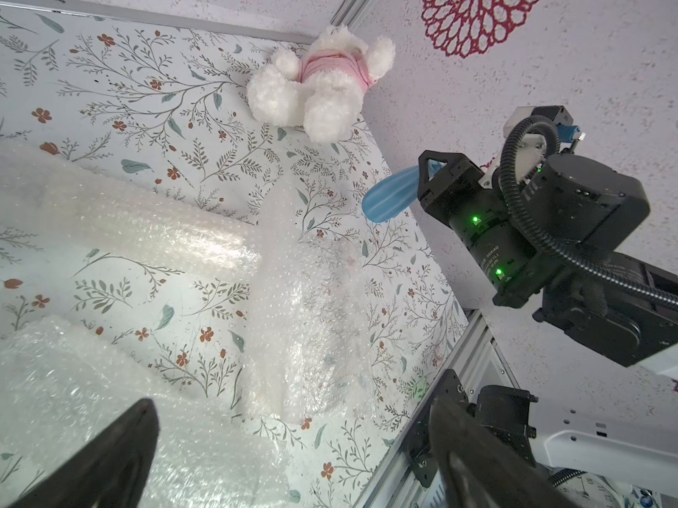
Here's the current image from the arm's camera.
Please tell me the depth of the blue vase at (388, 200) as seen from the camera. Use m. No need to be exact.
About 0.43m.
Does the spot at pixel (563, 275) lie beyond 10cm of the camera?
Yep.
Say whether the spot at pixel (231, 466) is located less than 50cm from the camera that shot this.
Yep.
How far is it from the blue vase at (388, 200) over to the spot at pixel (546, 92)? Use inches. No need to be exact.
About 15in.
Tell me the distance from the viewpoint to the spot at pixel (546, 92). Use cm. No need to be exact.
About 57cm.
